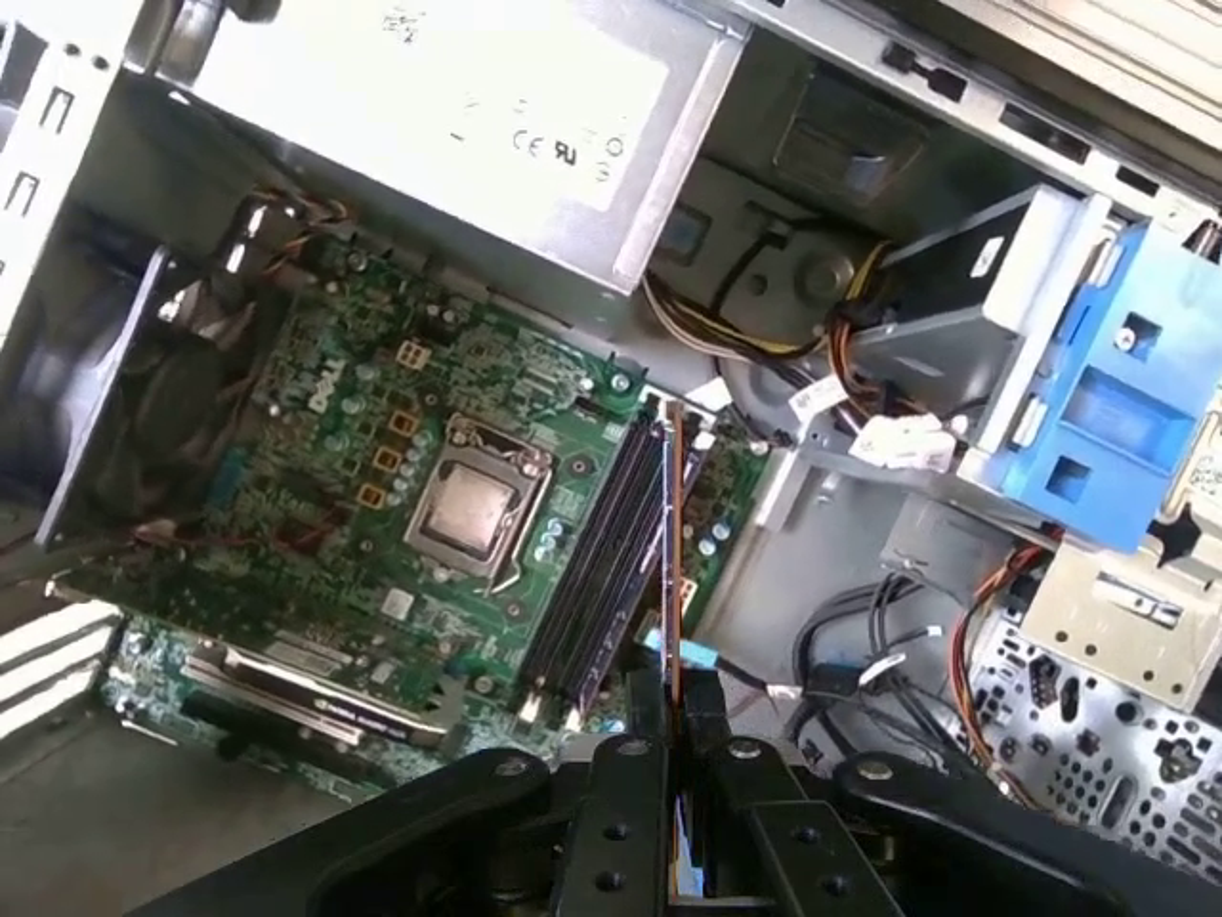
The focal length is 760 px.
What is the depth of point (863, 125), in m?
0.209
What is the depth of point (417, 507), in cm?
34.8
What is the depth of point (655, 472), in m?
0.351
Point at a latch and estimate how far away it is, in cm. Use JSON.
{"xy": [1117, 409], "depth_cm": 21.2}
